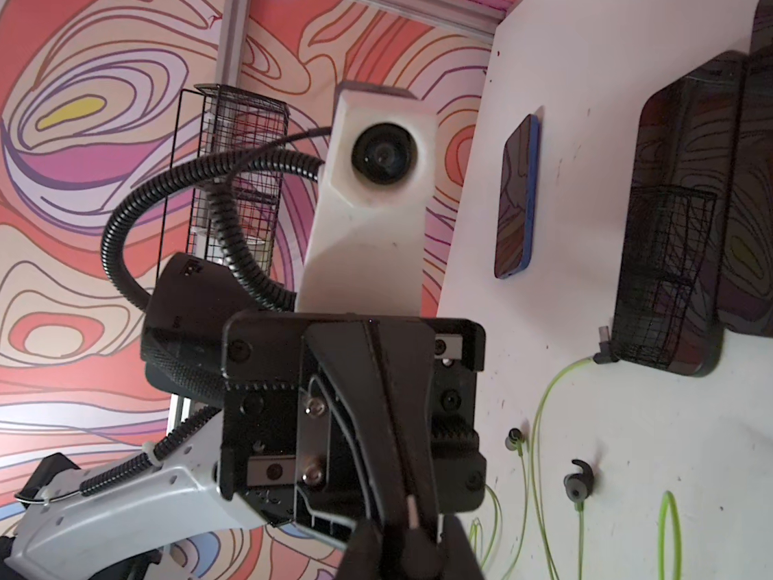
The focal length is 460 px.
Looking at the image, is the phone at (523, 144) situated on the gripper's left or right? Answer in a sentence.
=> The answer is right.
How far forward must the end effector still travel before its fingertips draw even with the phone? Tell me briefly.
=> 16.2 in or so.
